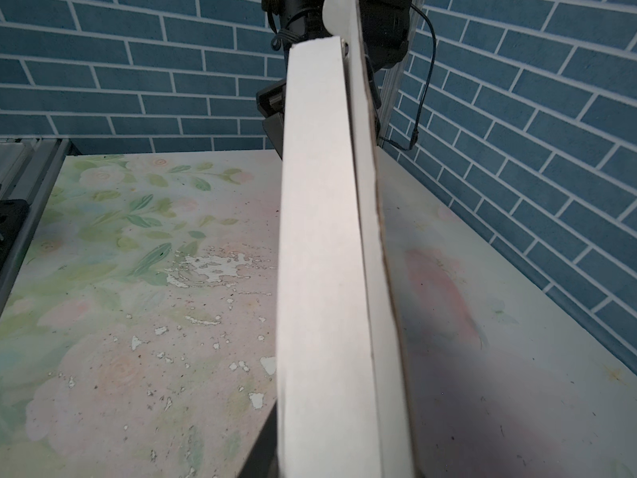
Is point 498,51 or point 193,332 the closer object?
point 193,332

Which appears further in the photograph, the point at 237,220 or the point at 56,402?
the point at 237,220

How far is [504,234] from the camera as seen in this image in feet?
1.723

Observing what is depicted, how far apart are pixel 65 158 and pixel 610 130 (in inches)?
34.51

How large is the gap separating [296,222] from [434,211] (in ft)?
1.811

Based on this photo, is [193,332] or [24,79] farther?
[24,79]

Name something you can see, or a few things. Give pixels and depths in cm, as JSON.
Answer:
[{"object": "box", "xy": [321, 248], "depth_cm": 8.2}]

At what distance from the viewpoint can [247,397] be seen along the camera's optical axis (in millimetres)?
263

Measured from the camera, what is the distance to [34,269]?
33.4 centimetres

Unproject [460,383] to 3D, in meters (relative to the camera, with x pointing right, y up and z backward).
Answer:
(0.167, -0.159, -0.306)

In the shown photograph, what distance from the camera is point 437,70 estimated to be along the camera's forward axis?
2.031ft

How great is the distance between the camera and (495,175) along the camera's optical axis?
52.8cm

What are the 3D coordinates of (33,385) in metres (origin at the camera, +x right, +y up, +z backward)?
(-0.259, -0.125, -0.247)

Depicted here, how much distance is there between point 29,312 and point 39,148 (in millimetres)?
378

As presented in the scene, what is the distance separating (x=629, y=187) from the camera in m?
0.359

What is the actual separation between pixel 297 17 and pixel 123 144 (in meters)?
0.529

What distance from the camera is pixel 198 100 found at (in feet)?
1.964

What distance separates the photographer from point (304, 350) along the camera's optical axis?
0.229 ft
